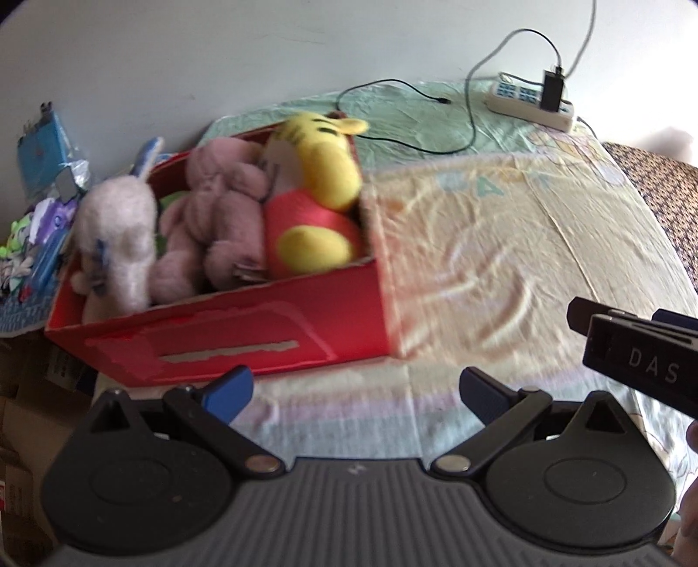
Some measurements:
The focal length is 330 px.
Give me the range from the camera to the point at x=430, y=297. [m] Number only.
0.298
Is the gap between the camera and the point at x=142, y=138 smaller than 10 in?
no
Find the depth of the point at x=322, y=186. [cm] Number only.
19.6
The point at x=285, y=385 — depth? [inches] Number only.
10.5
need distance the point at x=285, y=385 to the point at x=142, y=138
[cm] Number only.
74.5
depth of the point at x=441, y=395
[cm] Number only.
24.6
